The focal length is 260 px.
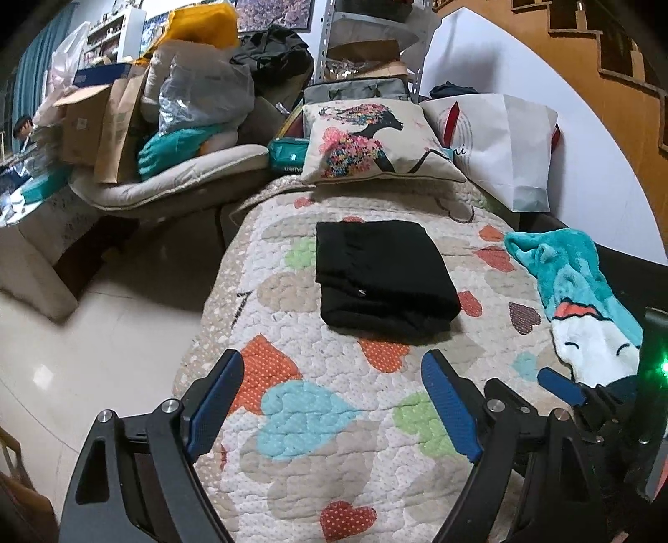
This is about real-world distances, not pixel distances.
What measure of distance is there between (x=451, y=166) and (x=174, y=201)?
66.3cm

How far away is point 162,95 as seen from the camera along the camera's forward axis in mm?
452

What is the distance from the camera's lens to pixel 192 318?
70.4 centimetres

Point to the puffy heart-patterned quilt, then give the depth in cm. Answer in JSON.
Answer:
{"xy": [300, 417], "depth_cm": 21.7}

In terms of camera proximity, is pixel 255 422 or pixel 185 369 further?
pixel 185 369

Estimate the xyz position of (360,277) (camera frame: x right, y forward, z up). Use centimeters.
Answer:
(3.3, 30.0, 0.4)

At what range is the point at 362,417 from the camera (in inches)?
8.73

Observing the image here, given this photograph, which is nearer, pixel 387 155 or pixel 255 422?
pixel 255 422

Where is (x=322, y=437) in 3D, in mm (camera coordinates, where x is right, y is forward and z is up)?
(-9, 203, -143)

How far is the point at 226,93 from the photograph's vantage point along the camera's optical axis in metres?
0.603

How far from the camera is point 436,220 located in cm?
54.8

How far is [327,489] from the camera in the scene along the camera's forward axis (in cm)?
16.5

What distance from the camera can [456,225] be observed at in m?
0.546

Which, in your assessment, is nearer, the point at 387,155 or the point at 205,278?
the point at 387,155

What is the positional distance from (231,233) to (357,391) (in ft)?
2.061

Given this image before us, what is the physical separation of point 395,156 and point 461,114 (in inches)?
11.89

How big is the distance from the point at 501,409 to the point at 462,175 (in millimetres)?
583

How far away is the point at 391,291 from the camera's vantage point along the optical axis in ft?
0.961
